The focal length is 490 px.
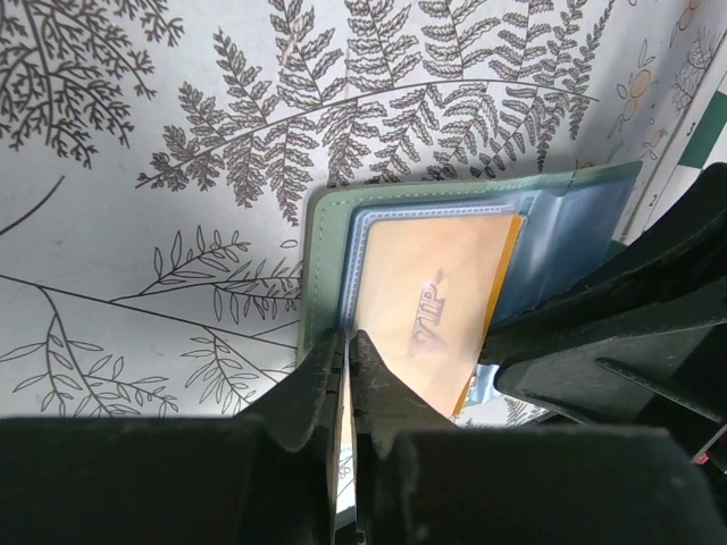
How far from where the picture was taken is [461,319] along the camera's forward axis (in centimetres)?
17.5

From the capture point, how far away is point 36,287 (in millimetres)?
93

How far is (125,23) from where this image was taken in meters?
0.082

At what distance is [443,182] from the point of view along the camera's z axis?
0.147 metres

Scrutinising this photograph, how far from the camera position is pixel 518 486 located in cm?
3.1

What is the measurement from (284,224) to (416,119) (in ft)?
0.151

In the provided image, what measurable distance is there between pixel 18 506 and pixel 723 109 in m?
0.323

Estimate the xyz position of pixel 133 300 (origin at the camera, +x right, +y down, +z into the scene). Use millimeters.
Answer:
(-51, 6, 107)

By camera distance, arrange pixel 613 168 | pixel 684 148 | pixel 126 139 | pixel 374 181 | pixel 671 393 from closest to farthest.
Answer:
pixel 126 139
pixel 374 181
pixel 671 393
pixel 613 168
pixel 684 148

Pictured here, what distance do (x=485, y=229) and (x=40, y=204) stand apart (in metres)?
0.124

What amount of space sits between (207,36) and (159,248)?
0.044 meters

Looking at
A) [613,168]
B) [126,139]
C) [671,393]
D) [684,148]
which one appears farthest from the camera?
[684,148]

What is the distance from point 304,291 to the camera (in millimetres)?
136

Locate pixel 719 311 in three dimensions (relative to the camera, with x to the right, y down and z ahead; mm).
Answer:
(111, 12, 154)

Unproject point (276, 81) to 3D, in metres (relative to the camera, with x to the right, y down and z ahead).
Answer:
(-0.019, -0.041, 0.104)

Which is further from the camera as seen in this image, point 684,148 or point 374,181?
point 684,148

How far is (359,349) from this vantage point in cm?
12.4

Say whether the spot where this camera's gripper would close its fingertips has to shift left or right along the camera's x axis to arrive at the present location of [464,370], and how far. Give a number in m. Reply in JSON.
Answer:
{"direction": "right", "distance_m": 0.045}

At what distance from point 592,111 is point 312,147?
0.122 m

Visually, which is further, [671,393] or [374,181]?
[671,393]

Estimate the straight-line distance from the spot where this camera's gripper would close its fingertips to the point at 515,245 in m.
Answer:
0.071

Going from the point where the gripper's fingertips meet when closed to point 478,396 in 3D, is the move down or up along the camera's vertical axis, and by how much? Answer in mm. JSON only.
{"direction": "down", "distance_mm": 34}

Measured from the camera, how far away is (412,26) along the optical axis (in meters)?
0.118

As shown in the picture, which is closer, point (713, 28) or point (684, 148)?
point (713, 28)

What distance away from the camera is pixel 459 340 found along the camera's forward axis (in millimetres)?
180

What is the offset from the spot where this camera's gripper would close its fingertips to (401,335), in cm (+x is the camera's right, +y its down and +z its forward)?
(1.9, 0.1, 1.4)
